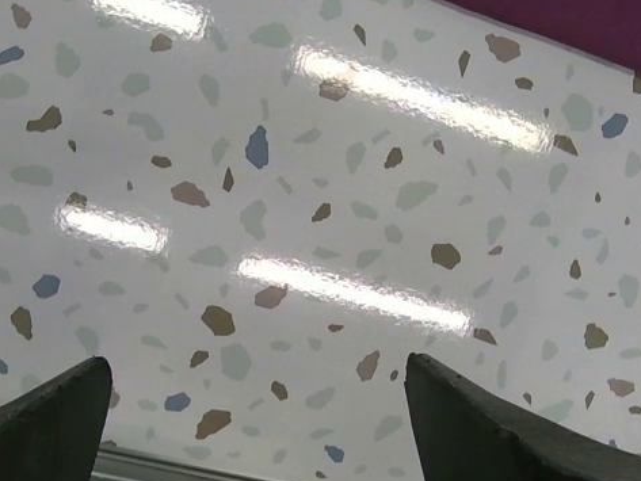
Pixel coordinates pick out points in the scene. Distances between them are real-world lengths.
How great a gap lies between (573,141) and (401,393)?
17.6 centimetres

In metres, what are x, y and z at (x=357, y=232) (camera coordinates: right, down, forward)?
(0.020, -0.004, 0.300)

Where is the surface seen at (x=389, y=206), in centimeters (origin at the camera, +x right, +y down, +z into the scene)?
(3.8, -1.8, 29.9)

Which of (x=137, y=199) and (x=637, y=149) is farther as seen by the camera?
(x=637, y=149)

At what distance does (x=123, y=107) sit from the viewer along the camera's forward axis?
0.267 meters

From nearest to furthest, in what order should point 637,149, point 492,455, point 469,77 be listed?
point 492,455, point 469,77, point 637,149

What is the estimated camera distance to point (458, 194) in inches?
11.95

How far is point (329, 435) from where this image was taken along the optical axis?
0.325 m

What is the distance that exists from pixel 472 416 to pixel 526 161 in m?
0.236

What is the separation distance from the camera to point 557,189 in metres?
0.311

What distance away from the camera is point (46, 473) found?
3.91 inches

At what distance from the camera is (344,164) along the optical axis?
0.953 ft

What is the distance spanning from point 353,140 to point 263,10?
3.10 inches

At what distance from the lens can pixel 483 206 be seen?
0.307 meters

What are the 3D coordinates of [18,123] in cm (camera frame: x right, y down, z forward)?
(-15.3, -5.9, 26.1)

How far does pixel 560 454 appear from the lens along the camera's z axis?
7.8 cm

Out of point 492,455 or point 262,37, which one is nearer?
point 492,455

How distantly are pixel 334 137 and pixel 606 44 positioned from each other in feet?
0.500

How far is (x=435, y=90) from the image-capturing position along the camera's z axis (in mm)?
289

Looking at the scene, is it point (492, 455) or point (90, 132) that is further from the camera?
point (90, 132)

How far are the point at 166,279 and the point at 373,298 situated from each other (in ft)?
0.390

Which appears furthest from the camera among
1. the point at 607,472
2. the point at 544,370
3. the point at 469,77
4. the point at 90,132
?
the point at 544,370

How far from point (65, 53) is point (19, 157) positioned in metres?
0.058
